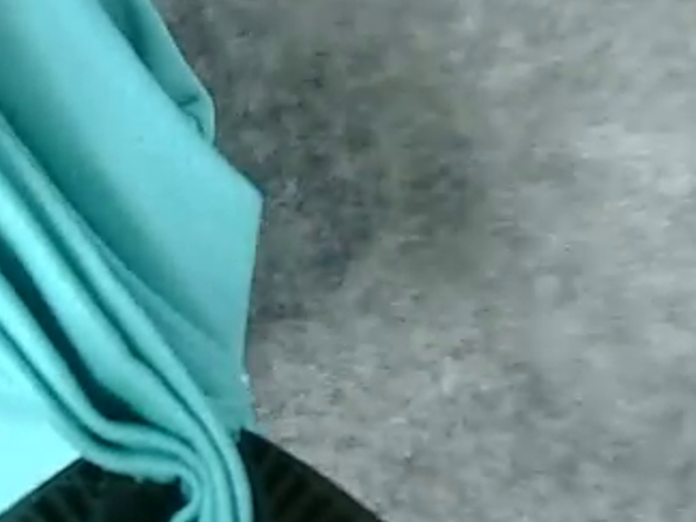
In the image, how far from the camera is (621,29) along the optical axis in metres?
0.191

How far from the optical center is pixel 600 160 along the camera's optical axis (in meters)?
0.198

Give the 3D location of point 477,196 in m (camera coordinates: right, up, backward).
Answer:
(0.026, 0.013, -0.200)

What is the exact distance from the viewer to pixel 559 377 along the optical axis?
0.688 feet

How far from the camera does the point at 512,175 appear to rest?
0.653ft

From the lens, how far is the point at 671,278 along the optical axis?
20.4 centimetres

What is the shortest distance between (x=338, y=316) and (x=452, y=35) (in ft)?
0.199

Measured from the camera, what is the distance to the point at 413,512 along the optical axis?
0.219 m

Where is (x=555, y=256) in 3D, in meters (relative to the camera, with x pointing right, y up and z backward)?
(0.042, 0.001, -0.203)

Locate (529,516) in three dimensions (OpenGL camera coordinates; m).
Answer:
(0.040, -0.057, -0.219)

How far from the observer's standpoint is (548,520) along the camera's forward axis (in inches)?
8.63

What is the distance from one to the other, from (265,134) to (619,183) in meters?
0.071

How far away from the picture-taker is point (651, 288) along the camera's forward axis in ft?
0.670

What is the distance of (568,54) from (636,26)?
1.3cm

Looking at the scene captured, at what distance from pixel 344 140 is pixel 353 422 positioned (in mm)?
61

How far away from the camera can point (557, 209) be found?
7.90 inches

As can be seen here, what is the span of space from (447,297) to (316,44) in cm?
5.8

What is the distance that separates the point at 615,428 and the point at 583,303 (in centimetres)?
2.9
